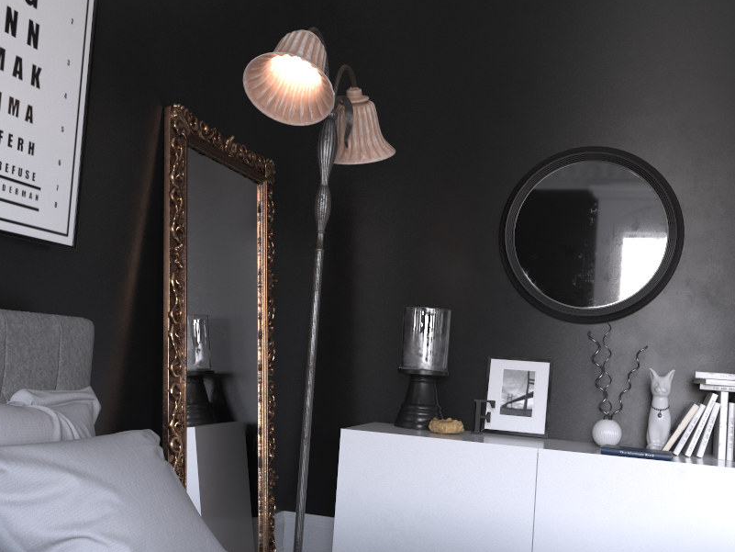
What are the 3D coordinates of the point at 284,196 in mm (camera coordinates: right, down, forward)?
(-451, -434, 4460)

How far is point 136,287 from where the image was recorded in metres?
3.12

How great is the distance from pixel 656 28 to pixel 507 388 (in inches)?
79.3

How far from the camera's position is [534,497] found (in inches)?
140

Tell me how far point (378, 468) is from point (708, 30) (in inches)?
108

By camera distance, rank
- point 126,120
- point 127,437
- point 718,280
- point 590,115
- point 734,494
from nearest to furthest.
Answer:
point 127,437
point 126,120
point 734,494
point 718,280
point 590,115

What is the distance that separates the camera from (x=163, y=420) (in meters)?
3.12

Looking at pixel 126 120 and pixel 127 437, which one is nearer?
pixel 127 437

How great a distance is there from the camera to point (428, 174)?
4555 millimetres

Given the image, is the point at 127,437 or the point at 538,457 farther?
the point at 538,457

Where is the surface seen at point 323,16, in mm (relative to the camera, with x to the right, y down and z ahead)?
(-259, -1524, 4854)

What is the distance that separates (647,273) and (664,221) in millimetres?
272

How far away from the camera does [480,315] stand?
438 centimetres

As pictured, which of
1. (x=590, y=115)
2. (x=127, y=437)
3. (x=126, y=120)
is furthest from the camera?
(x=590, y=115)

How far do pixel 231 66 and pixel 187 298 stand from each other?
3.87 feet

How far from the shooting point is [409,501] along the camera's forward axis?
3716mm

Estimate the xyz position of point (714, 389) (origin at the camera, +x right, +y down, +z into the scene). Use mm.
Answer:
(1580, 519, 3703)

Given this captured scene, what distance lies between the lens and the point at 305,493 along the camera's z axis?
9.95 feet

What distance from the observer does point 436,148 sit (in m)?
4.56

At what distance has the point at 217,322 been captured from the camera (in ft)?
11.7

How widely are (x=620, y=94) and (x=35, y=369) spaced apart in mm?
3240

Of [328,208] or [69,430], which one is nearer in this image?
[69,430]

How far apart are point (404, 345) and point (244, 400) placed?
0.91 m
